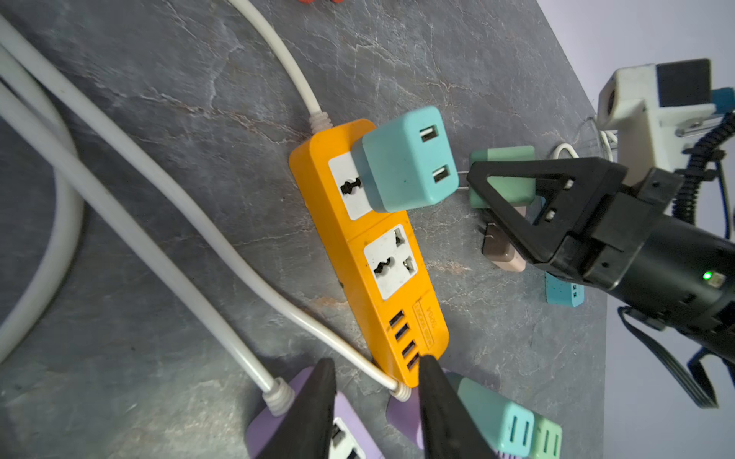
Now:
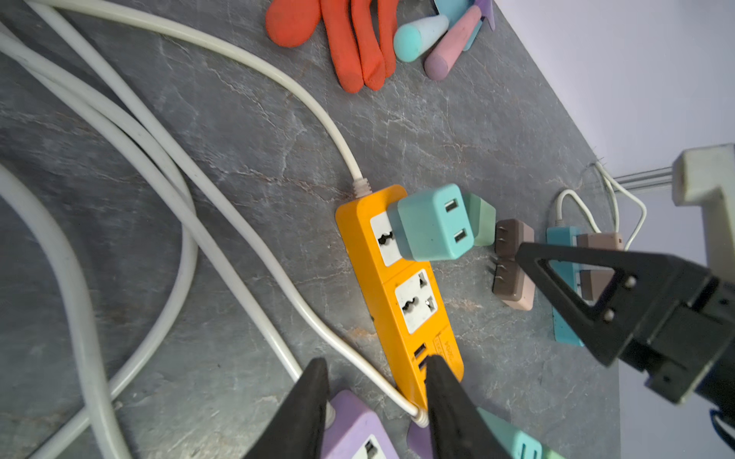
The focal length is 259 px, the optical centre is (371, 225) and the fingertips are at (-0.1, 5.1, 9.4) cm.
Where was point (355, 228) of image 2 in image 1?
[309, 172]
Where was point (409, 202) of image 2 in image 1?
[376, 135]
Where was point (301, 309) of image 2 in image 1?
[245, 276]
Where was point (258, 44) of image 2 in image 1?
out of view
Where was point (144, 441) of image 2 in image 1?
[26, 449]
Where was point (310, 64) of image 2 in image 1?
out of view
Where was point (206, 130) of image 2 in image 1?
[84, 33]
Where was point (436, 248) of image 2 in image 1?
[411, 192]
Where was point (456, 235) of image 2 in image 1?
[435, 174]
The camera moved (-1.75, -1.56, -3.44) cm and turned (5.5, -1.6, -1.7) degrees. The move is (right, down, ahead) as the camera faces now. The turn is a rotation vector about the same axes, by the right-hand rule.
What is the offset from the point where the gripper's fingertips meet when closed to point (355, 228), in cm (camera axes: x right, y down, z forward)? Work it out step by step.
In image 1: (309, 172)
Lens distortion: small
With the camera's turn undone = (309, 172) rotated by (-5.5, 1.6, 1.7) degrees = (319, 196)
Disparity in x = 319 - 355 = -36 px
Pixels from centre = 319 - 371 = -52 px
Depth = (focal length * move right - pixels from centre * move ahead) / disparity = (259 * (-1.75) - (-52) * (-3.44)) / (-36) = (-453.25 - 178.88) / (-36) = -632.13 / (-36) = 17.6 cm
Right of the camera = (x - centre x) * depth / focal length = (355 - 371) * 17.6 / 259 = -1.1 cm
Down from the camera = (y - centre y) * depth / focal length = (228 - 225) * 17.6 / 259 = 0.2 cm
Offset = (right, down, depth) - fingertips = (-1.1, 0.2, 17.6) - (-0.1, 5.1, 9.4) = (-1.0, -4.9, 8.2) cm
Between the fingers? no
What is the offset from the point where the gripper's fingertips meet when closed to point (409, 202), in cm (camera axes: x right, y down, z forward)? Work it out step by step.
In image 1: (376, 135)
Lens distortion: small, but non-square pixels can throw off triangulation
Estimated depth ≈ 16.4 cm
Right of the camera = (x - centre x) * depth / focal length = (409 - 371) * 16.4 / 259 = 2.4 cm
Down from the camera = (y - centre y) * depth / focal length = (202 - 225) * 16.4 / 259 = -1.5 cm
Offset = (right, down, depth) - fingertips = (2.4, -1.5, 16.4) - (-0.1, 5.1, 9.4) = (2.5, -6.6, 7.0) cm
Between the fingers? no
